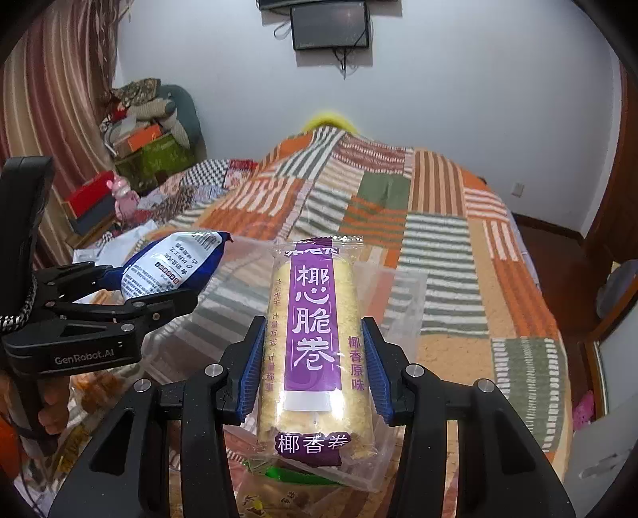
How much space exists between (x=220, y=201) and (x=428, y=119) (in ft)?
3.946

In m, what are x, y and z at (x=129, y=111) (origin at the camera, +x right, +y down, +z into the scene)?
(-1.252, -1.049, 1.088)

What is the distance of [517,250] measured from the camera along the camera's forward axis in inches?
12.51

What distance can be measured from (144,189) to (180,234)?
1.486 metres

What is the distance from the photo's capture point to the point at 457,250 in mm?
346

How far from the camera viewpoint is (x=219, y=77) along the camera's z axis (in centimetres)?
112.4

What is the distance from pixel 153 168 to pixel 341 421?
158.4 centimetres

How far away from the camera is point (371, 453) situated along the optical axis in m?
0.070

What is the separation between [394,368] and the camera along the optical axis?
8.0cm

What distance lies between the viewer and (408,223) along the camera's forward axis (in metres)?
0.422

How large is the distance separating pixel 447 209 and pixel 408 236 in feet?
0.393

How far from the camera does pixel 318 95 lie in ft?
3.720

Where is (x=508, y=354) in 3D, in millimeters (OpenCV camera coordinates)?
(187, 85, 169)

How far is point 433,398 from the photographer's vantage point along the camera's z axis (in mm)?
61

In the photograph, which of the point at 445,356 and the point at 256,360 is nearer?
the point at 256,360

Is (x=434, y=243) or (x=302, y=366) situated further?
(x=434, y=243)

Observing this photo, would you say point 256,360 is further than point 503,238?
No

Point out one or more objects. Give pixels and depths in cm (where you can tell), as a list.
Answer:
- blue packet [172,267]: 14.8 cm
- clear plastic box [407,295]
- purple-labelled coconut roll packet [314,339]: 9.6 cm
